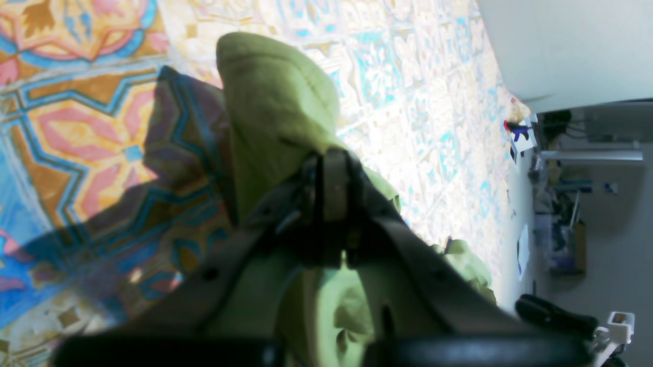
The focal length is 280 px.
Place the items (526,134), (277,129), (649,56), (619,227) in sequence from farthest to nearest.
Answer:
(619,227), (526,134), (649,56), (277,129)

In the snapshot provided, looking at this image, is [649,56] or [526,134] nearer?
[649,56]

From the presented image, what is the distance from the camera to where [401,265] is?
6.8 cm

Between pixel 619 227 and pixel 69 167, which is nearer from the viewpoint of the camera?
pixel 69 167

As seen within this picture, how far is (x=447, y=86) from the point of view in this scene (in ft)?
1.634

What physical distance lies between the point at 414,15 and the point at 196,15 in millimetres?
344

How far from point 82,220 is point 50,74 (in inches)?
2.78

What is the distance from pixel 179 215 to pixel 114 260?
1.51 inches

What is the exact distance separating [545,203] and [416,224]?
120.5 centimetres

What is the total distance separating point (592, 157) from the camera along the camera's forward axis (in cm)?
134.6

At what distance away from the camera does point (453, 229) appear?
511 millimetres

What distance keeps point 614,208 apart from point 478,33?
1.692 m

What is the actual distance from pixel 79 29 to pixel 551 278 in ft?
6.964

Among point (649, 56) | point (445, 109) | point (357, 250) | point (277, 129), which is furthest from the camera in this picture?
point (649, 56)

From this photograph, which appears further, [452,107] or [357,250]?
[452,107]

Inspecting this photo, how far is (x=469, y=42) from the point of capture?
597 mm

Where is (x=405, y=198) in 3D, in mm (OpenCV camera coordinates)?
(101, 16, 378)

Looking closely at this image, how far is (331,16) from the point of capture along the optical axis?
10.77 inches

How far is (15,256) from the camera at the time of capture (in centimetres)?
11.7

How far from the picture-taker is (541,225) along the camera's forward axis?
4.199 feet

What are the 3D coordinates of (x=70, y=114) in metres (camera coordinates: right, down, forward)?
(-0.127, -0.035, 0.132)

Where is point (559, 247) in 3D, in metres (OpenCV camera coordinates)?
(1.224, 0.330, 1.475)

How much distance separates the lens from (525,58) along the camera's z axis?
729 millimetres
